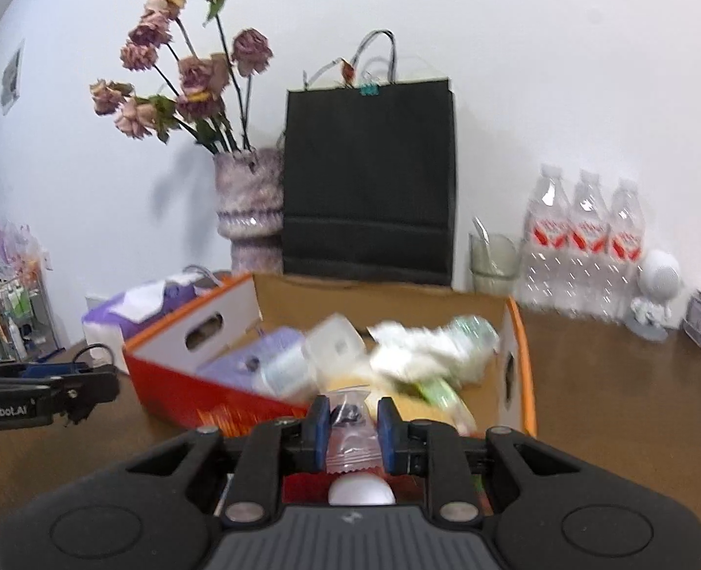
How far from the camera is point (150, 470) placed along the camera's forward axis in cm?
6.6

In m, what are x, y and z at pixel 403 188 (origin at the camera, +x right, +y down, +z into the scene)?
(0.071, -0.130, 0.475)

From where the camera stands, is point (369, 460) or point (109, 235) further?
point (109, 235)

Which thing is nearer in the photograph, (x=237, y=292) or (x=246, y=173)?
(x=237, y=292)

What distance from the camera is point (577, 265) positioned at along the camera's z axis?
46.6cm

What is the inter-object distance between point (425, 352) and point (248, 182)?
429 mm

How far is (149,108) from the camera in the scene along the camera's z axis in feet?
1.553

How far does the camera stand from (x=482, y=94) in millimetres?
487

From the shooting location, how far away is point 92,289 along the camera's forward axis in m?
1.088

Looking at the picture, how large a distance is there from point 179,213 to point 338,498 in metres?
0.788

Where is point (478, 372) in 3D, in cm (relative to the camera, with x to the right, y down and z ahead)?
(12.3, 8.2, 32.7)

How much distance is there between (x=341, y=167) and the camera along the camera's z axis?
1.660 ft

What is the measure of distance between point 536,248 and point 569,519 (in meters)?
0.505

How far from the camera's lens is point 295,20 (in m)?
0.546

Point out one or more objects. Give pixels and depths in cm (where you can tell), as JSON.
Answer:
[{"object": "glass cup", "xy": [491, 261]}, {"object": "small clear plastic packet", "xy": [349, 435]}, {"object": "white lid", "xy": [363, 491], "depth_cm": 20.7}]

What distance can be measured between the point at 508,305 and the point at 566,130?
32.0 centimetres

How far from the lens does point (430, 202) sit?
46.1 cm

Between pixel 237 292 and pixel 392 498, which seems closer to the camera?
pixel 392 498
